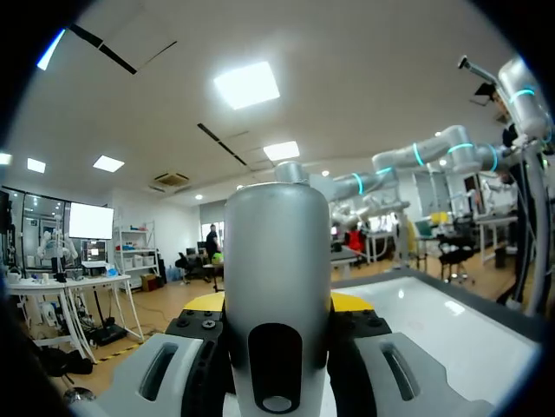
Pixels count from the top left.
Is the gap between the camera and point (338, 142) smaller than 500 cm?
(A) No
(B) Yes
B
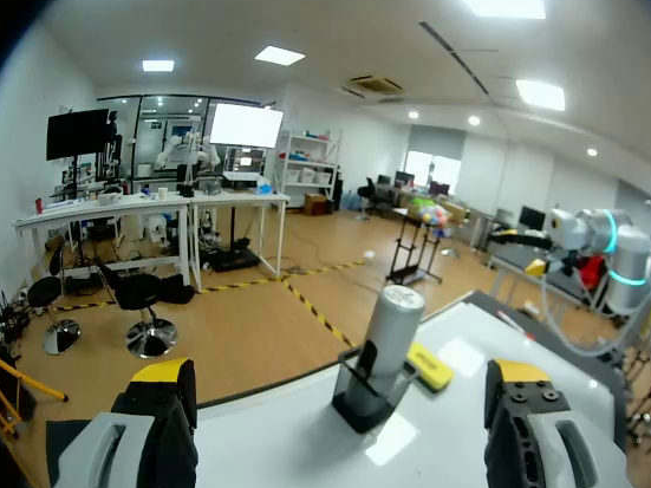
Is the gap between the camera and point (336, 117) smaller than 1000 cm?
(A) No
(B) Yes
B
